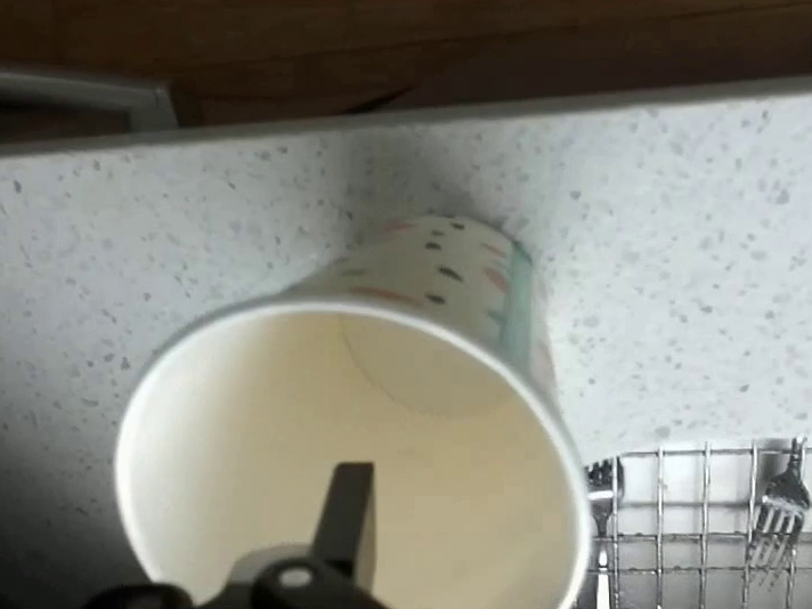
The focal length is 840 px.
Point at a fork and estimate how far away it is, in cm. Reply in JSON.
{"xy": [785, 494], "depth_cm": 49.8}
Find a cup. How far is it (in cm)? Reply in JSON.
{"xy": [380, 365], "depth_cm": 25.3}
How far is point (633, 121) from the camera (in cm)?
21.7
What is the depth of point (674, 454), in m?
0.511
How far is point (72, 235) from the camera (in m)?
0.257
